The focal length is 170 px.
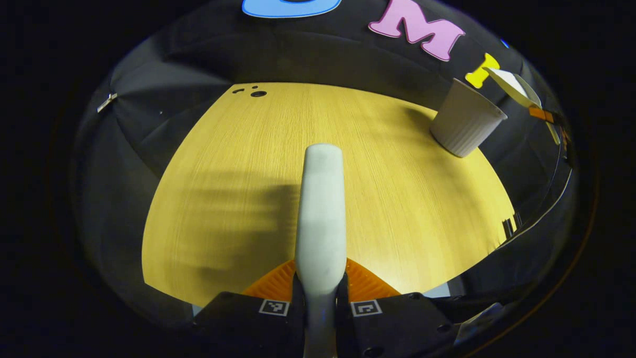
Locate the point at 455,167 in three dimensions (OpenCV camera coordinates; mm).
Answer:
(390, -41, 364)

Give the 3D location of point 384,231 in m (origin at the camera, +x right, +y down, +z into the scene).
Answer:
(0.103, 0.092, 0.234)

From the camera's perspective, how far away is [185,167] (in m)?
0.255

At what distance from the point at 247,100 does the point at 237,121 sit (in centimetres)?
12.7

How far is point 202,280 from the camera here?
149 millimetres

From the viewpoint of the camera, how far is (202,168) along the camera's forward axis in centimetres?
26.1

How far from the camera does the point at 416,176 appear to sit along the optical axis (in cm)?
31.6

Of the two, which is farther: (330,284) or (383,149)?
(383,149)

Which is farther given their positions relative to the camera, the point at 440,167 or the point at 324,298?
the point at 440,167

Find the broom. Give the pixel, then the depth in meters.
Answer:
[321,211], 0.115 meters

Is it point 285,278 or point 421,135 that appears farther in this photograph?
point 421,135

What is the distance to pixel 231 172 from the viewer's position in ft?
0.869

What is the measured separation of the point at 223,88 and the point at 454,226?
33.46 inches

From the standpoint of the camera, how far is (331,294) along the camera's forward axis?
0.277 ft

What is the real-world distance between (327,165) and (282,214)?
132 mm

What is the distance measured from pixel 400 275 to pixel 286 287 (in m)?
0.195

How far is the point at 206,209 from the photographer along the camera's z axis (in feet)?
0.709

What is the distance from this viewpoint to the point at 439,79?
41.6 cm
